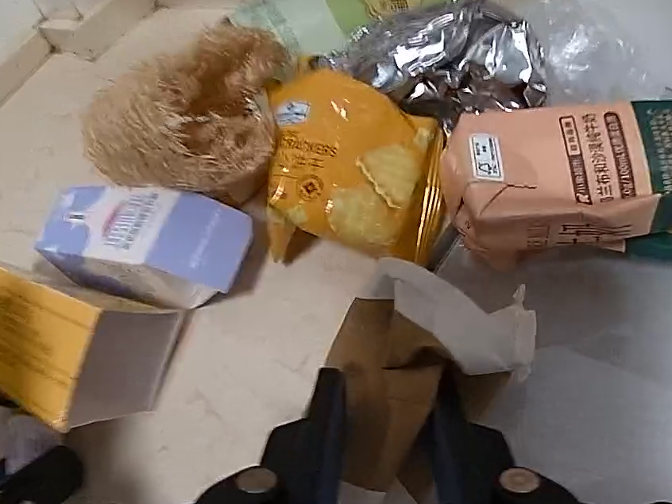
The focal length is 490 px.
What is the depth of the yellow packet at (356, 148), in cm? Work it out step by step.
Actual span ≈ 5.0 cm
Edge pixels: (356, 80), (356, 248)
Span in the image = 248 − 80 = 168 px
Distance = focal length × actual span / span in the image = 490 × 5.0 / 168 = 14.6 cm
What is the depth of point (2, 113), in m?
0.389
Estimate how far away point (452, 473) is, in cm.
7.9
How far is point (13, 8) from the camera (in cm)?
37.8
